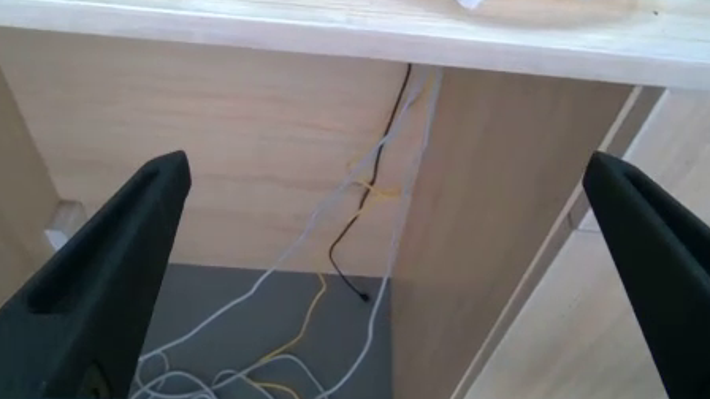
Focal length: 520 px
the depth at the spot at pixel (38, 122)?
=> 99 cm
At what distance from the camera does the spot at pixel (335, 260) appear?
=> 126 cm
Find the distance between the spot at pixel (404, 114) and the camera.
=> 93 cm
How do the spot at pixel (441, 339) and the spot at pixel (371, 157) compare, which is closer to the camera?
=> The spot at pixel (441, 339)
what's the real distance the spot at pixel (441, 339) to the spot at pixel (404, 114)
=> 39 cm
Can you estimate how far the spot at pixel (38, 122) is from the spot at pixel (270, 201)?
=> 46 cm
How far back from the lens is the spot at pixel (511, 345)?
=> 52 cm
